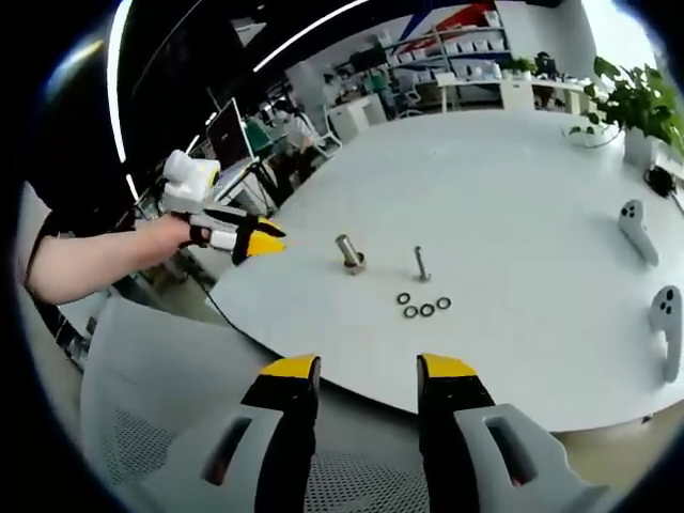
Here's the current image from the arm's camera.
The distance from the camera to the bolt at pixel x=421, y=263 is 281 millimeters.
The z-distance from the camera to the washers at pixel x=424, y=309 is 272 millimeters.
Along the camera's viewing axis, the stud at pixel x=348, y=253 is 342 millimeters out.
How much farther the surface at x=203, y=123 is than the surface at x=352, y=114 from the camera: 464 millimeters.
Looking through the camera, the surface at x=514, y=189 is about 356 millimeters away.
